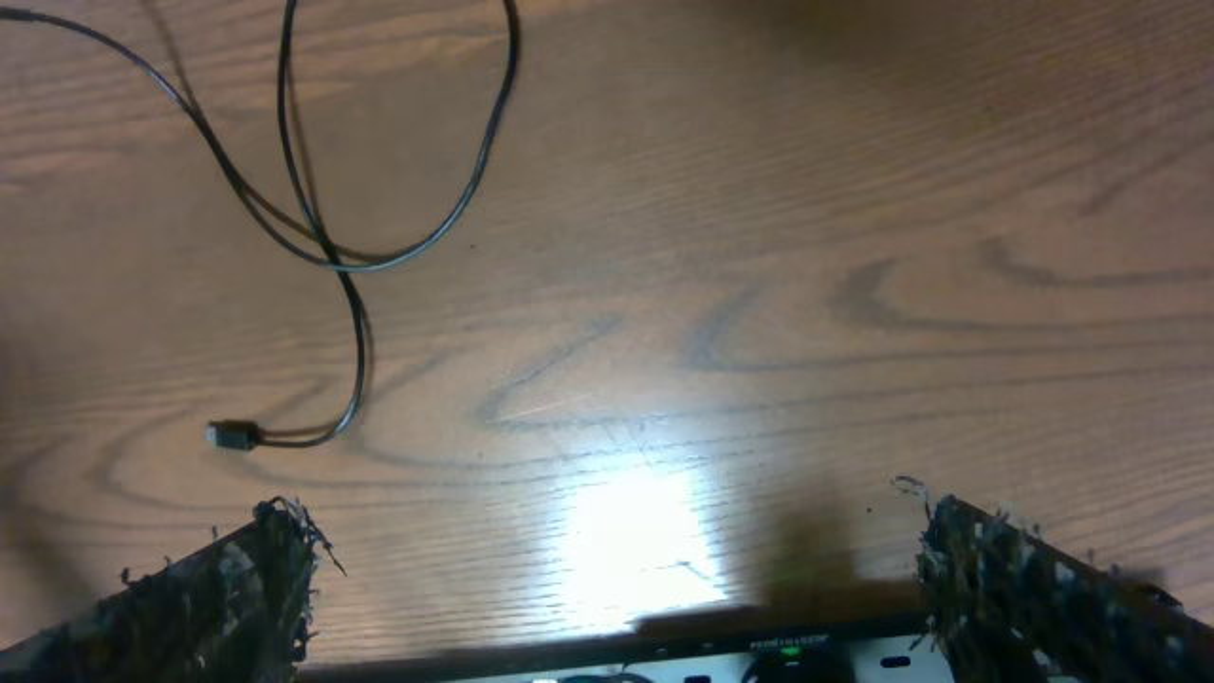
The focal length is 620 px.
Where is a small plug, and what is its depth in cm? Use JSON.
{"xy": [234, 435], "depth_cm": 42.0}
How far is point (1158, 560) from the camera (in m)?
0.334
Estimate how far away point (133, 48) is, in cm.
41.4
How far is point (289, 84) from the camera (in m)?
0.397
